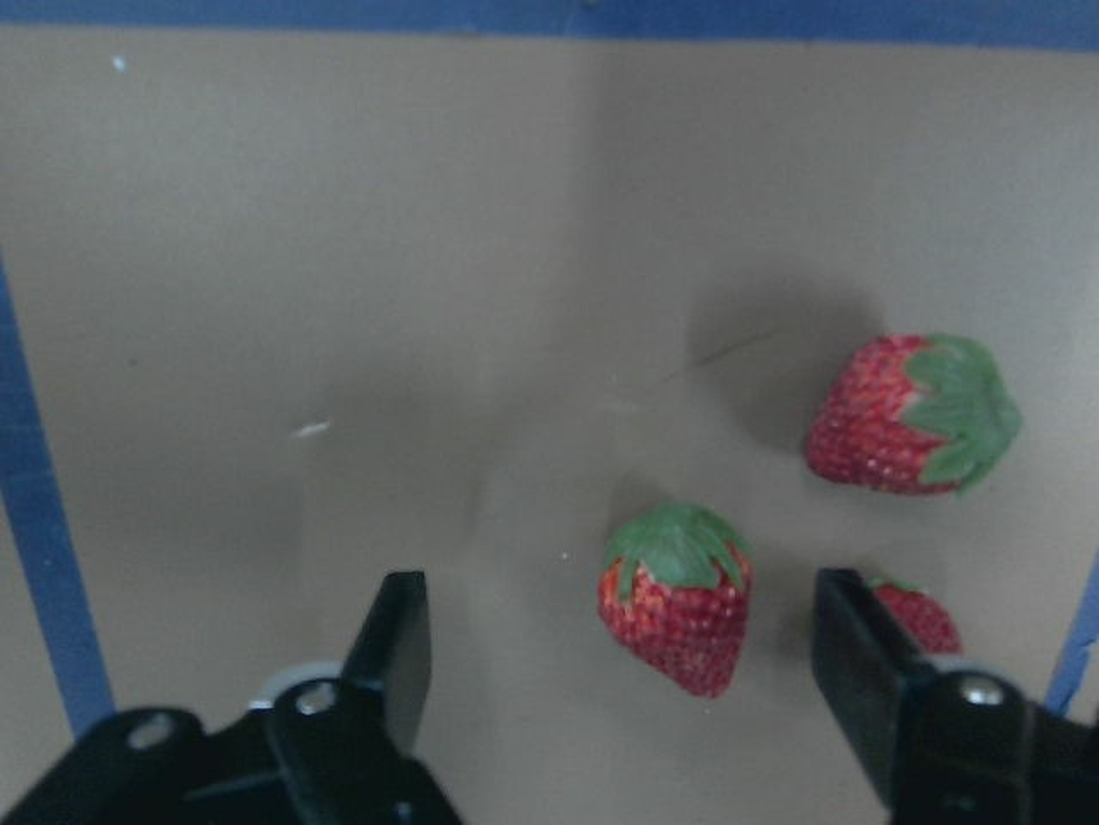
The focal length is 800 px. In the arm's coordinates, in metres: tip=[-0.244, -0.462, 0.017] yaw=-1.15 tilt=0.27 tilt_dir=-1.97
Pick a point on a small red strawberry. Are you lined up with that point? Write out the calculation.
Small red strawberry: at (677, 576)
Where the gripper would land: (621, 605)
Offset right in the image ≈ 0.008 m
Offset up in the image ≈ 0.012 m
Image right, in the arm's axes = (cos(yaw), sin(yaw)) = (cos(-1.15), sin(-1.15)) = (0.408, -0.913)
Image up, in the arm's axes = (-sin(yaw), cos(yaw)) = (0.913, 0.408)
Move = offset right * image right + offset up * image up = 0.008 * (0.408, -0.913) + 0.012 * (0.913, 0.408) = (0.014, -0.002) m
New position = tip + move = (-0.244, -0.462) + (0.014, -0.002) = (-0.230, -0.464) m
Length of the move = sqrt(0.014^2 + (-0.002)^2) = 0.014 m
Lined up (within 0.02 m)? 0.014 < 0.02, so yes
